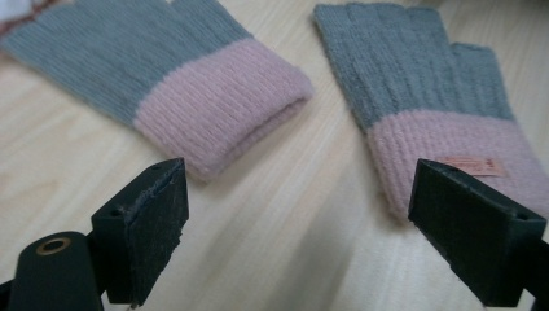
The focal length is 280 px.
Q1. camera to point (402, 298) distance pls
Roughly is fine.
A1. 12cm.

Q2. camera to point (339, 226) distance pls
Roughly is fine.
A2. 13cm.

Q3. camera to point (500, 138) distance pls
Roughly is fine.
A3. 15cm.

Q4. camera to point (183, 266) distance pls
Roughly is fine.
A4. 12cm.

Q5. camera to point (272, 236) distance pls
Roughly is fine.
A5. 13cm.

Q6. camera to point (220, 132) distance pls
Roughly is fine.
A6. 13cm.

